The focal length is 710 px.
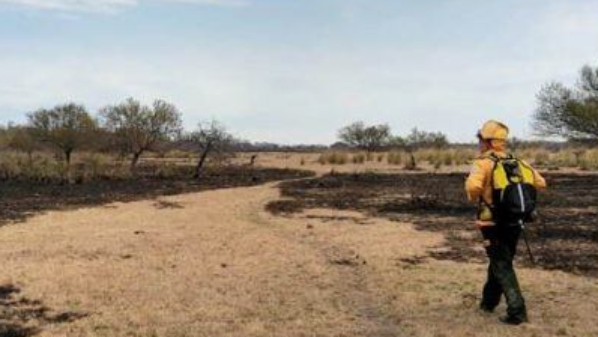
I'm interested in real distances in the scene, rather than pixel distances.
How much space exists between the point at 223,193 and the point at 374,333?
19994mm

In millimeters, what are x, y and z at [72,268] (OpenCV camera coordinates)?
(-3857, 1713, 11718)

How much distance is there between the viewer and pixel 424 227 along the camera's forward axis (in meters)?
17.8

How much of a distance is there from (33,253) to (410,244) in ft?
24.9

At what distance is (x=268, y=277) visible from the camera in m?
11.5

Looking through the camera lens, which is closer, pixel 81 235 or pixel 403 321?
pixel 403 321

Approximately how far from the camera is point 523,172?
869 centimetres

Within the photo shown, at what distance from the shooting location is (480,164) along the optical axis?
8740 millimetres

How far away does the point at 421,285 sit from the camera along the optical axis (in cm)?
1107

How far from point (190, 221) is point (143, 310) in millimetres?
9211

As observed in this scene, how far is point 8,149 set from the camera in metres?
52.1

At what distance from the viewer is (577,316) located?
9104mm

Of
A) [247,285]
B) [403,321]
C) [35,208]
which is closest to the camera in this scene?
[403,321]

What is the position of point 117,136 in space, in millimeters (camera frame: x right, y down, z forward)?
(-11462, -2026, 43563)

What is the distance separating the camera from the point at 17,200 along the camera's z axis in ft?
76.9

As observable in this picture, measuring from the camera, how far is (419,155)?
5949 centimetres

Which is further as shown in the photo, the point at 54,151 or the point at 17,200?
the point at 54,151

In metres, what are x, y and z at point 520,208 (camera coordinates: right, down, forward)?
(2.52, 0.45, 8.56)

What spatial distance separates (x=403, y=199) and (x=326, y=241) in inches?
403

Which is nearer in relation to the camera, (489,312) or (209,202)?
(489,312)

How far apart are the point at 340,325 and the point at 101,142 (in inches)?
1486

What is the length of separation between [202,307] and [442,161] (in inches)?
1731

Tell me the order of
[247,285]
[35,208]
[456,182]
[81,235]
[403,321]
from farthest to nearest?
[456,182] > [35,208] > [81,235] > [247,285] > [403,321]
